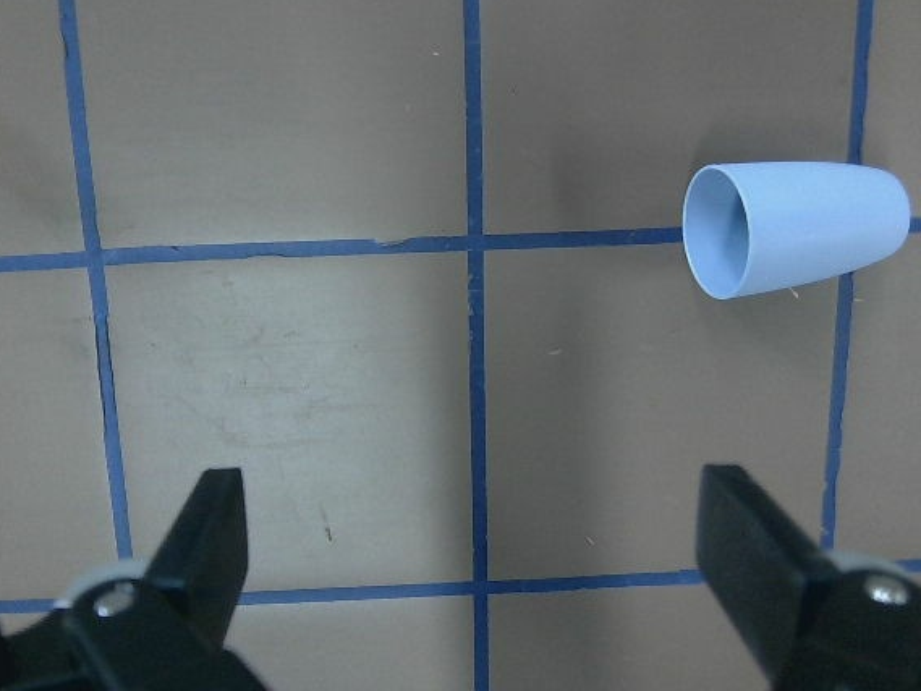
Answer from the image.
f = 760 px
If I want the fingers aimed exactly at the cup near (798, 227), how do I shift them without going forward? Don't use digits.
Right nineteen centimetres, up three centimetres
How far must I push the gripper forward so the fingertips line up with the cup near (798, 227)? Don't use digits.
Twenty-six centimetres
